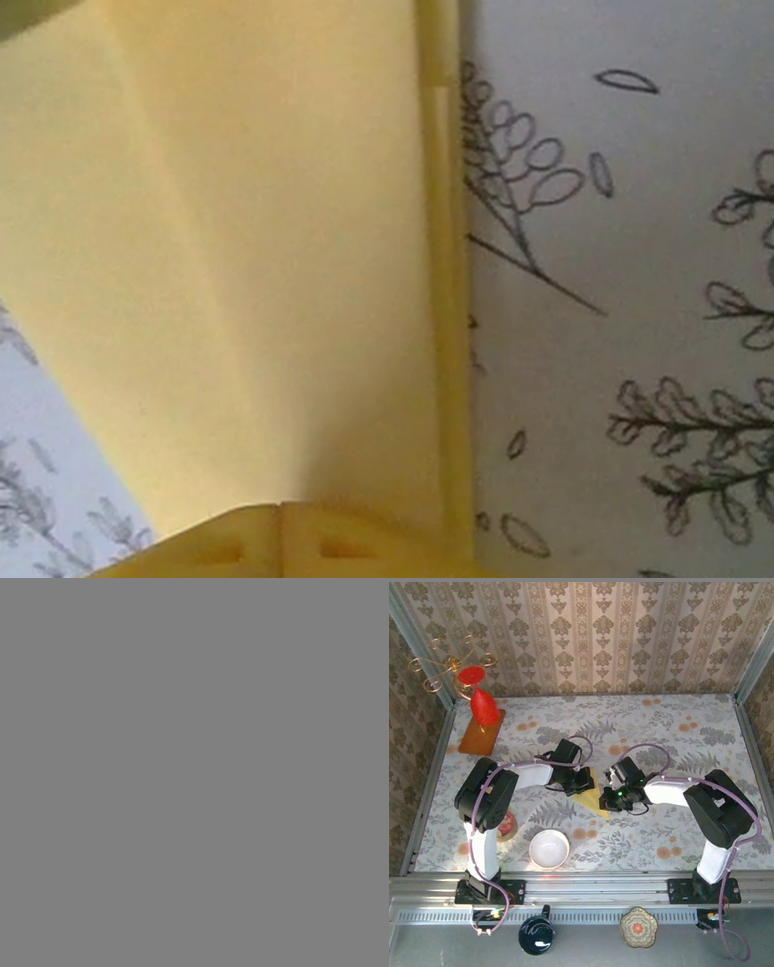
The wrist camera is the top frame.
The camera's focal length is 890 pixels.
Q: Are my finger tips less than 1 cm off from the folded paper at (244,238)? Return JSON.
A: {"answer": false}
